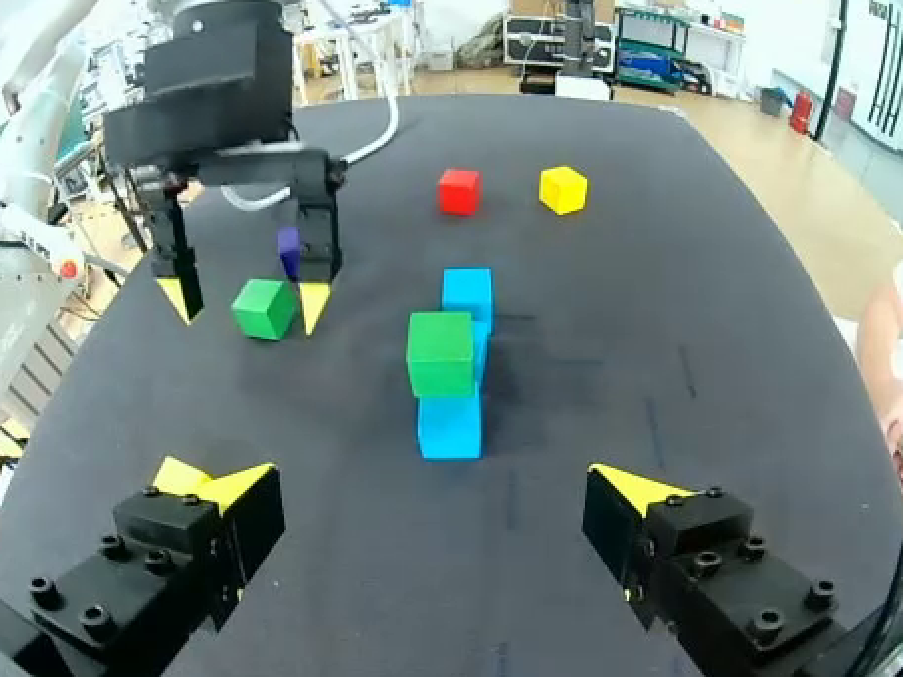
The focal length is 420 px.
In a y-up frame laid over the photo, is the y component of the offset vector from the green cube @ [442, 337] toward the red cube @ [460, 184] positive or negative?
positive
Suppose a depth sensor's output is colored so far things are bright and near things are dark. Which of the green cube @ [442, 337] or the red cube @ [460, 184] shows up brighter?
the red cube
